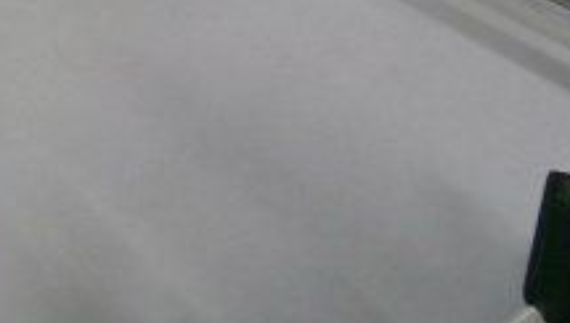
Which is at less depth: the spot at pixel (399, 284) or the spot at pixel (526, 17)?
The spot at pixel (399, 284)
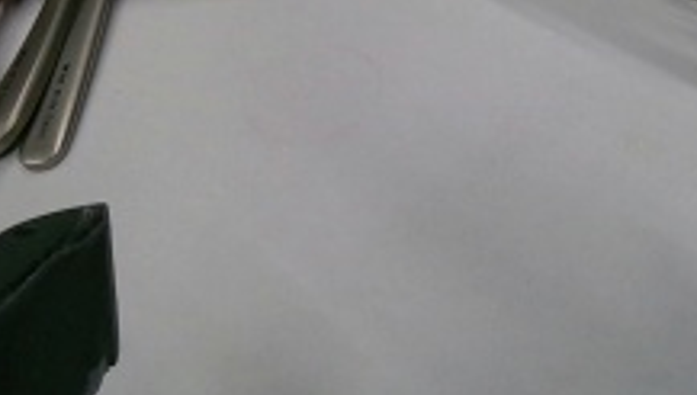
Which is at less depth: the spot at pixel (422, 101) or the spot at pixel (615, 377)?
The spot at pixel (615, 377)
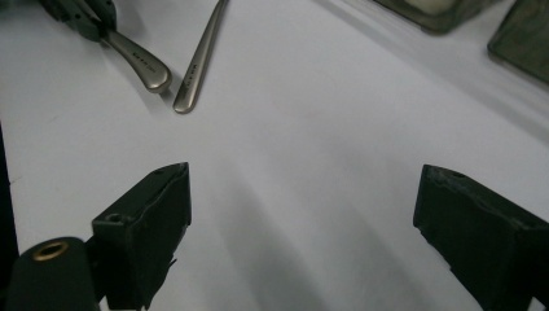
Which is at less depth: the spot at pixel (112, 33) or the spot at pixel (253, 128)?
The spot at pixel (253, 128)
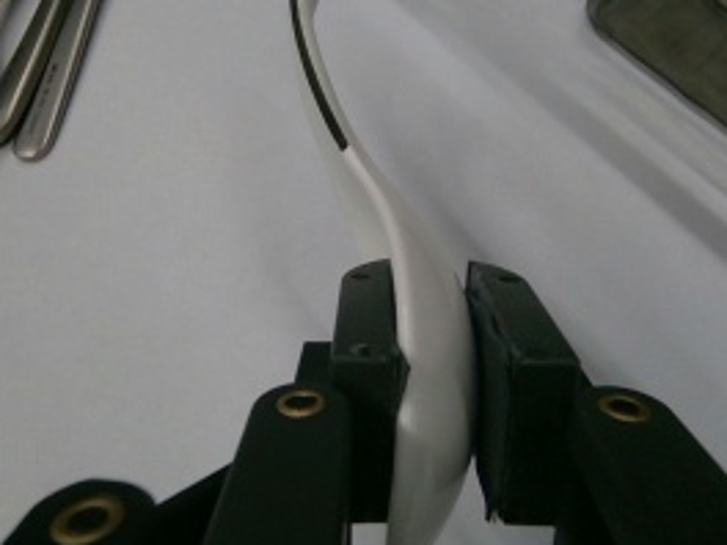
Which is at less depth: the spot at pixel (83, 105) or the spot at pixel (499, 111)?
The spot at pixel (499, 111)
